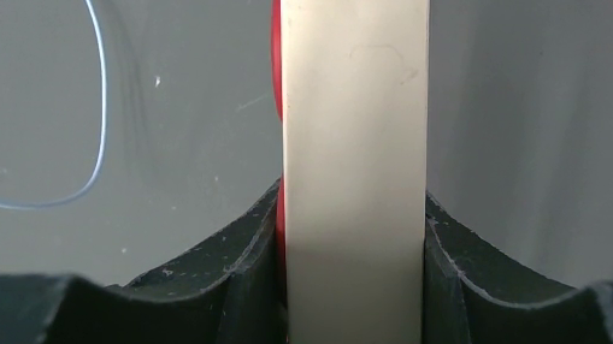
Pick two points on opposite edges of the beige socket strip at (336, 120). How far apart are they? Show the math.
Physical size ≈ 2.7 cm
Endpoints: (284, 120), (425, 120)
Apparent size = 425 - 284 = 141 px
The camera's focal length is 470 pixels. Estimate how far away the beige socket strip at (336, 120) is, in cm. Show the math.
Depth = focal length · physical size / apparent size = 470 · 2.7 / 141 = 9.0 cm
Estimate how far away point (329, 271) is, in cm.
9.5
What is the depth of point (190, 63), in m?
0.290
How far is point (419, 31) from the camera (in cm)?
8.9
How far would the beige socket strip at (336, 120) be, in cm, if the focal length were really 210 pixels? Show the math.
Depth = focal length · physical size / apparent size = 210 · 2.7 / 141 = 4.0 cm
